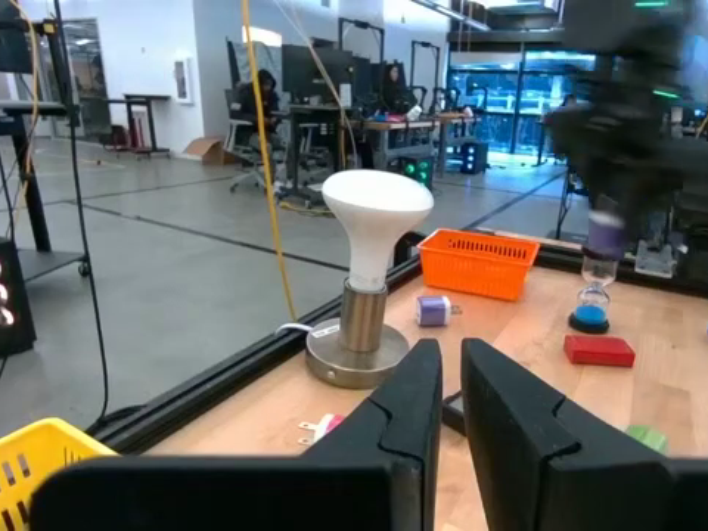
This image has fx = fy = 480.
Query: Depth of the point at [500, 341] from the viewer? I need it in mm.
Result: ~504mm
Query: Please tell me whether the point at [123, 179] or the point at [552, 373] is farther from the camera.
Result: the point at [123, 179]
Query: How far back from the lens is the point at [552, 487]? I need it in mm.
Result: ~55mm
